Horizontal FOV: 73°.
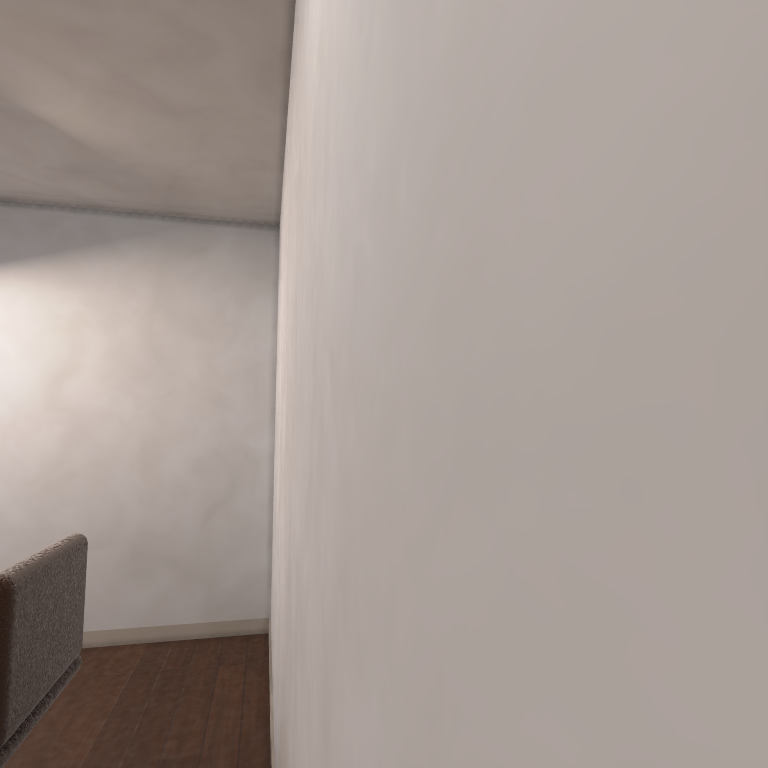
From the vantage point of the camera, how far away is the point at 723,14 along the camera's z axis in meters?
0.07

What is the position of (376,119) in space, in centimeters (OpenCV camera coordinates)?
(-0.4, -15.7, 30.7)

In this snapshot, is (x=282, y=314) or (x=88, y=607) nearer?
(x=282, y=314)

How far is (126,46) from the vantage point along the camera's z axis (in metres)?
1.79

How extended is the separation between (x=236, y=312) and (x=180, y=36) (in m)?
1.69

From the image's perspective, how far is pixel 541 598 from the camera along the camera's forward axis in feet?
0.37

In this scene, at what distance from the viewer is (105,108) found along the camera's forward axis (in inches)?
84.06

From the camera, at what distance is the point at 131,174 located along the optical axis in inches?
105.81

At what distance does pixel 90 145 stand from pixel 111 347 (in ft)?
3.74

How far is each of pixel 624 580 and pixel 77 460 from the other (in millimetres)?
3432

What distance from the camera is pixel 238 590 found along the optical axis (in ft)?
10.20

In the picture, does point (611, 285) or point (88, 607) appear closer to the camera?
point (611, 285)

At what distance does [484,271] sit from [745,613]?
4.09 inches

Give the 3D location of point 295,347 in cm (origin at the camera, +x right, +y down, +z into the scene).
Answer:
(-19.3, -8.0, 112.5)

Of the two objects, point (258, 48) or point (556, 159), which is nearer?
point (556, 159)

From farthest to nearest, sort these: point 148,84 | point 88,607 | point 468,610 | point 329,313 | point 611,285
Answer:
point 88,607, point 148,84, point 329,313, point 468,610, point 611,285

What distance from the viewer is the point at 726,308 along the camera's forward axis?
69 millimetres

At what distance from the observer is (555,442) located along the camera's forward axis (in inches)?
4.31

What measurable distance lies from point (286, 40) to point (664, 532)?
2.09 meters

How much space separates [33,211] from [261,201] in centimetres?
135.3

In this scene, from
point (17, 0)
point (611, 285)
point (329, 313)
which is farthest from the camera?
point (17, 0)

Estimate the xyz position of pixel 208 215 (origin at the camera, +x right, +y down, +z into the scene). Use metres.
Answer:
(-1.088, -1.045, 3.198)

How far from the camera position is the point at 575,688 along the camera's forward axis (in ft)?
0.33
